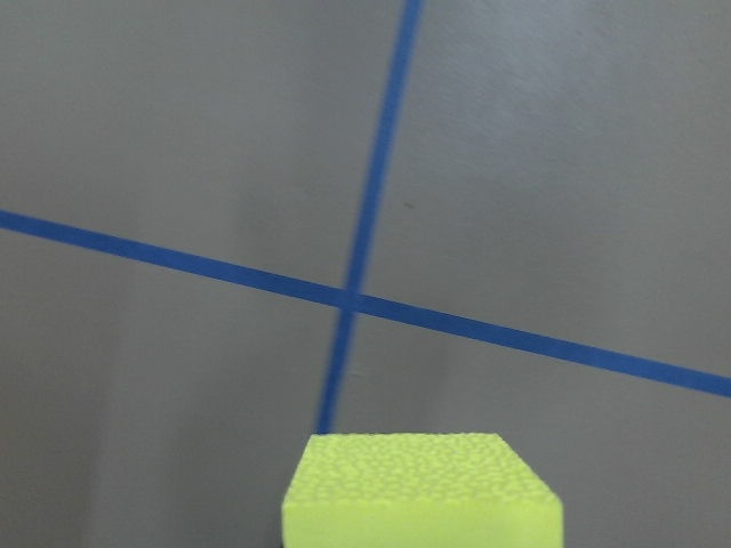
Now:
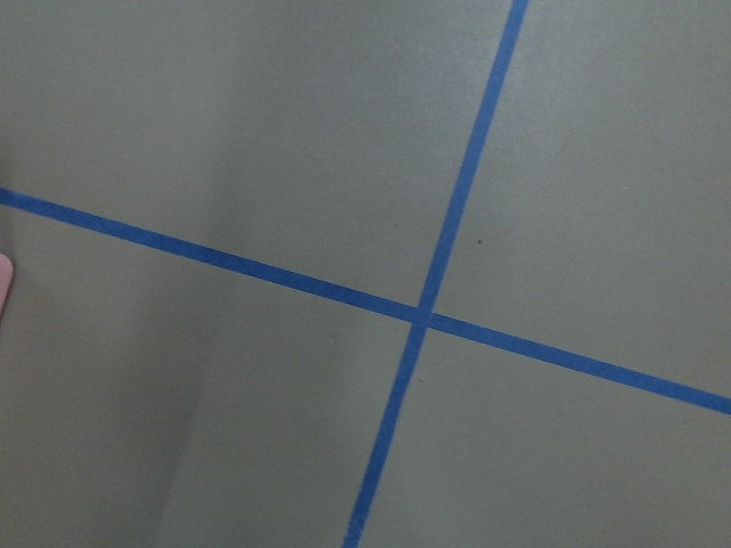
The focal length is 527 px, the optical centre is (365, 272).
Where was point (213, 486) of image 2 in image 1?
[117, 506]
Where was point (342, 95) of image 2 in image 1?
[241, 46]
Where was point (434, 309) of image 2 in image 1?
[361, 290]
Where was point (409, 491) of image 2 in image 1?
hidden
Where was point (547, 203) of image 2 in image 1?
[491, 155]
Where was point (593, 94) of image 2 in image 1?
[540, 19]
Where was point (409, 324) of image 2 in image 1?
[337, 309]
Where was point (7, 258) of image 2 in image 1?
out of view
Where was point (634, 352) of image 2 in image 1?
[607, 328]
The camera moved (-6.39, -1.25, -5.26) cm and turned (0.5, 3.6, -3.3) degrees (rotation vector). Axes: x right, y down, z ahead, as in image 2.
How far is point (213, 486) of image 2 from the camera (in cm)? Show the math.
Same point in image 1: (117, 506)
Lens distortion: small
Without the rotation = (117, 506) rotated by (-0.5, -3.6, 3.3) degrees = (60, 503)
Parallax in x = 60 − 213 = -153 px
Pixels from centre = 60 − 365 = -305 px
Depth = (focal length × move right − pixels from centre × move ahead) ÷ parallax = (527 × (-6.39) − (-305) × (-5.26)) ÷ (-153) = (-3367.53 − 1604.3) ÷ (-153) = -4971.83 ÷ (-153) = 32.5 cm
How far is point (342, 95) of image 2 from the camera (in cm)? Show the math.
Same point in image 1: (241, 46)
Lens distortion: small
Without the rotation = (241, 46) rotated by (-0.5, -3.6, 3.3) degrees = (219, 40)
Parallax in x = 219 − 342 = -123 px
Pixels from centre = 219 − 365 = -146 px
Depth = (focal length × move right − pixels from centre × move ahead) ÷ parallax = (527 × (-6.39) − (-146) × (-5.26)) ÷ (-123) = (-3367.53 − 767.96) ÷ (-123) = -4135.49 ÷ (-123) = 33.6 cm
